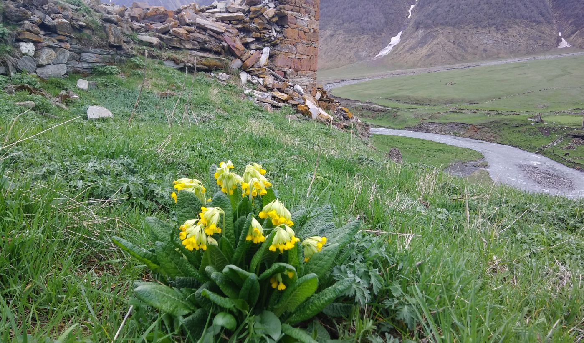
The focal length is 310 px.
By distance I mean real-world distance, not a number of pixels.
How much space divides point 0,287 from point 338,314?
63.4 inches

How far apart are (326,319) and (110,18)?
12.2 m

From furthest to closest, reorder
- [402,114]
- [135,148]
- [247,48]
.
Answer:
[402,114] → [247,48] → [135,148]

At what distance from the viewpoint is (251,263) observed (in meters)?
1.40

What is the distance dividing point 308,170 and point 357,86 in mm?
69141

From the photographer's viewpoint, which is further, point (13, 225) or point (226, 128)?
point (226, 128)

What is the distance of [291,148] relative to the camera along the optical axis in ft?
17.3

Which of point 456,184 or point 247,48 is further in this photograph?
point 247,48

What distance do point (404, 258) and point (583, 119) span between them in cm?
3461

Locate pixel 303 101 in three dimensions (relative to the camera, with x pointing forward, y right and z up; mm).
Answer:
(12148, 442, 2750)

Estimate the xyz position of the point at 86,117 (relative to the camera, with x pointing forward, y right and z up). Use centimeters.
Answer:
(591, -393, 104)

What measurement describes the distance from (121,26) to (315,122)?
24.2 ft

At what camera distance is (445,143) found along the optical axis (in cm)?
2319

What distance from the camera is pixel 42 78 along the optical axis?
7.86m

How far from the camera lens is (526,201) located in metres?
4.89

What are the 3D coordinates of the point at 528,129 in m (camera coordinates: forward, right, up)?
(26.73, 20.39, 3.60)

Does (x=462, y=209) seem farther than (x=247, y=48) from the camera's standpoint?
No

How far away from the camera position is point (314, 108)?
1202cm

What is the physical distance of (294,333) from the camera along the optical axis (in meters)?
1.24

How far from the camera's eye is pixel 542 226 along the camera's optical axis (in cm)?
363

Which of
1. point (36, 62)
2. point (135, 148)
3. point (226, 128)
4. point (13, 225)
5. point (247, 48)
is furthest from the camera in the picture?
point (247, 48)

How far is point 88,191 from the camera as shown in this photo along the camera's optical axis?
93.4 inches

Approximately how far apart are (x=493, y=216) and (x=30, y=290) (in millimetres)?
4367
